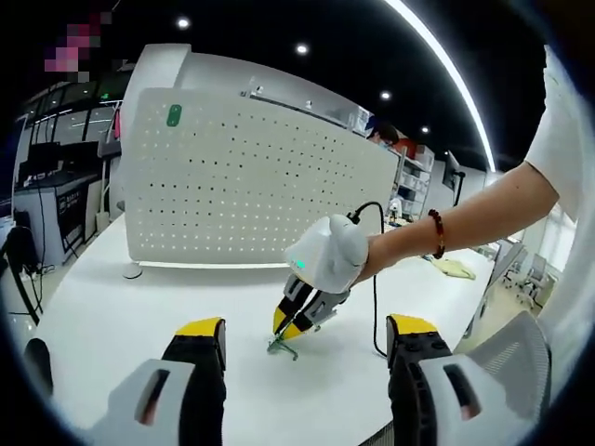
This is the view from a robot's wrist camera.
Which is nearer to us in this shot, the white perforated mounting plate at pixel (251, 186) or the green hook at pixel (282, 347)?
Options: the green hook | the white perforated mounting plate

the green hook

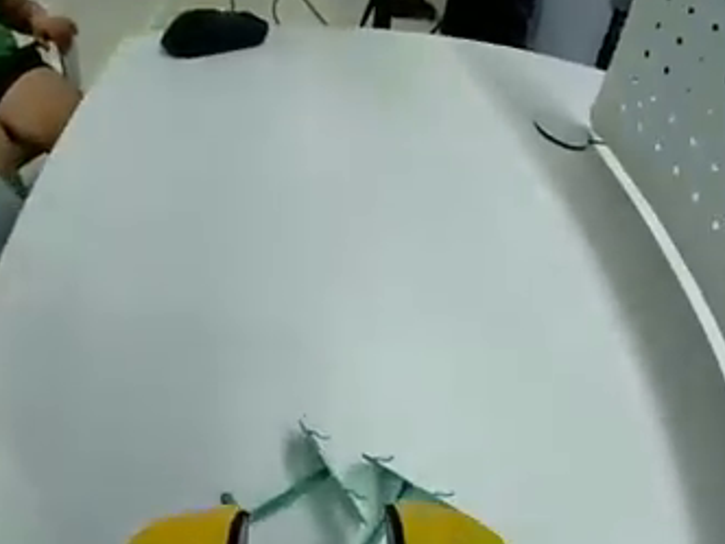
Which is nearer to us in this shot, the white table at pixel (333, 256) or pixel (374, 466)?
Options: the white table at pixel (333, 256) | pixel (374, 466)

pixel (374, 466)

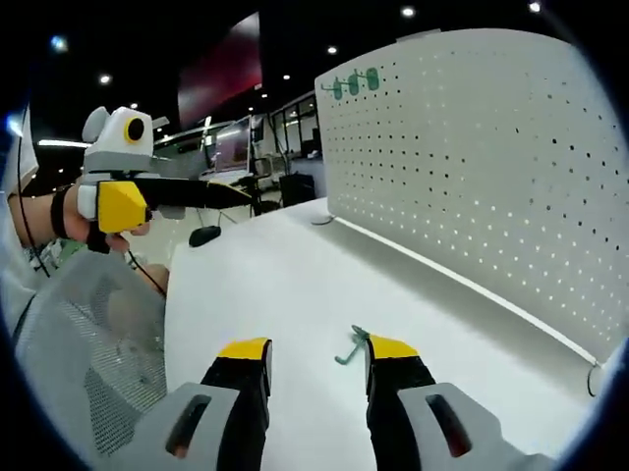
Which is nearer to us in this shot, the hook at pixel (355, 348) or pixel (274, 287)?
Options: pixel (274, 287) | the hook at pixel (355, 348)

the hook at pixel (355, 348)

